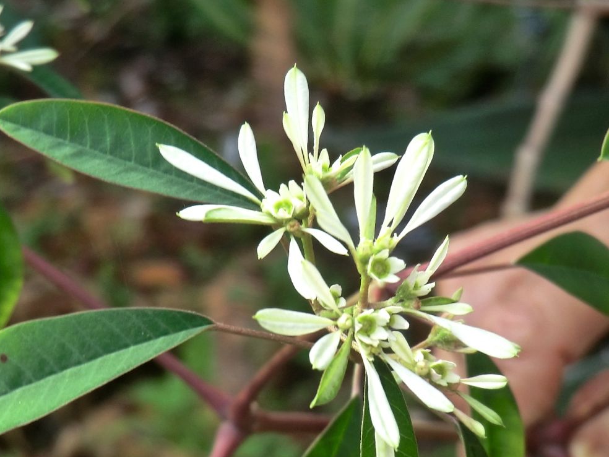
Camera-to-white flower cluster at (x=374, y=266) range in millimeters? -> 200 mm.
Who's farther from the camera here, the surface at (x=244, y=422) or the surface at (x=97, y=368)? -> The surface at (x=244, y=422).
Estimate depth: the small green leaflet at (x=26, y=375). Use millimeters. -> 208 mm.
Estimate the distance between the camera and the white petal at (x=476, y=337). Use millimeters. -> 199 mm.
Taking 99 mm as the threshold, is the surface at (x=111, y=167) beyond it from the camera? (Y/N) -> Y.
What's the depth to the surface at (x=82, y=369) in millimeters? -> 209 mm.
